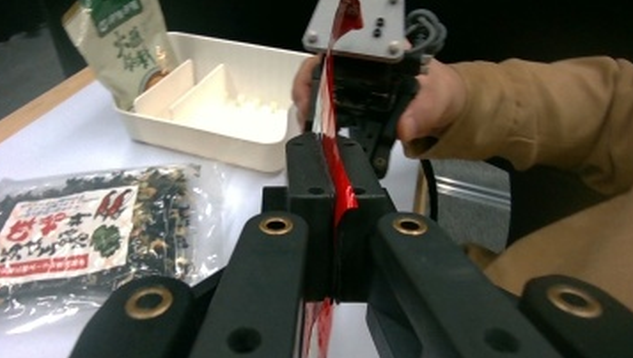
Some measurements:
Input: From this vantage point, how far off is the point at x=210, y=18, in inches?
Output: 37.9 inches
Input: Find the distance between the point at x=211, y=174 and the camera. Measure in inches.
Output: 16.6 inches
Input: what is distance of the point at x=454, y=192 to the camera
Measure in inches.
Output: 58.0 inches
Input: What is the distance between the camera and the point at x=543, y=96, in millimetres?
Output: 344 millimetres
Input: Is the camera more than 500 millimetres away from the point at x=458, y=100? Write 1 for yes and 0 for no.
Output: 0
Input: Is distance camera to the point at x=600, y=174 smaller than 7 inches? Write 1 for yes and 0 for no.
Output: 0
